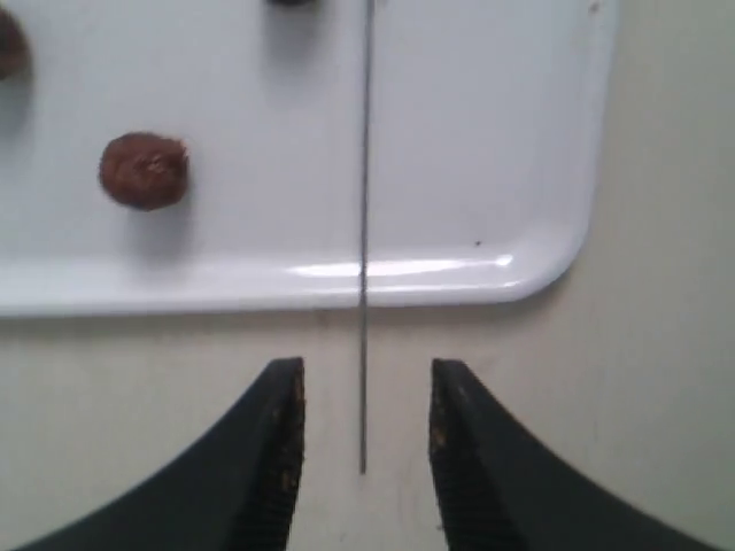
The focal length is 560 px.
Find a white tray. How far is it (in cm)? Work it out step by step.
Position in the image: (488, 103)
Endpoints: (373, 148), (596, 156)
Apparent size = sqrt((596 - 373)^2 + (156 - 148)^2) = 223 px
Actual size: about 7.9 cm
Depth = focal length * actual size / apparent size = 560 * 7.9 / 223 = 19.8 cm
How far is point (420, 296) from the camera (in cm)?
21.3
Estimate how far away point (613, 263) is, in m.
0.218
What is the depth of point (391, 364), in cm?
23.0
